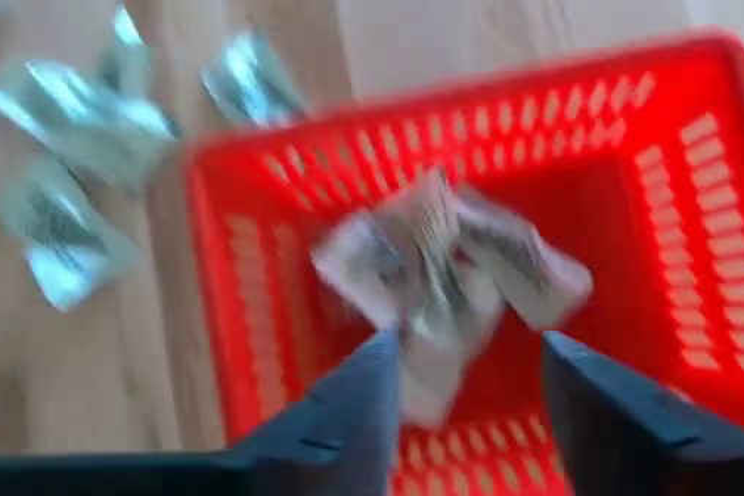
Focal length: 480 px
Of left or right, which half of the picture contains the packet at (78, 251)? left
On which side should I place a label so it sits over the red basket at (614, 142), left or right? right
